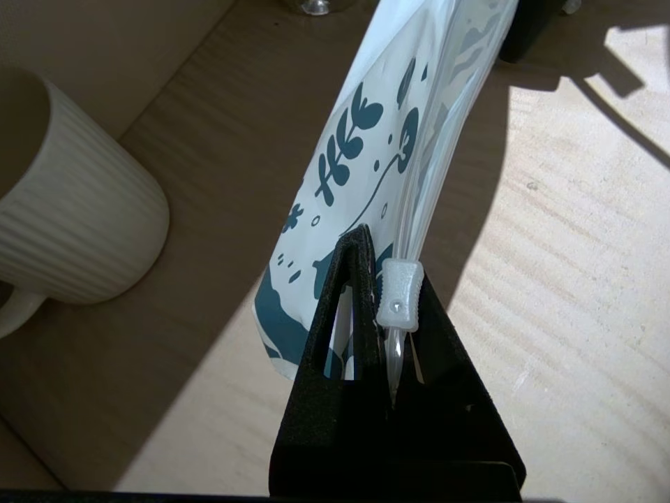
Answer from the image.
Is the camera closer to the spot at pixel 96,381 than to the spot at pixel 233,166? True or false?
true
For the log: distance between the spot at pixel 606,100 and the spot at pixel 72,250, in millimetres?
277 millimeters
Camera distance of the spot at pixel 72,250, in millimetres?
209 millimeters
what depth is the spot at pixel 606,100 at
Answer in millimetres.
238 millimeters
I want to know how far the spot at pixel 574,309 is from the camera. Answer in millimetres.
203 millimeters
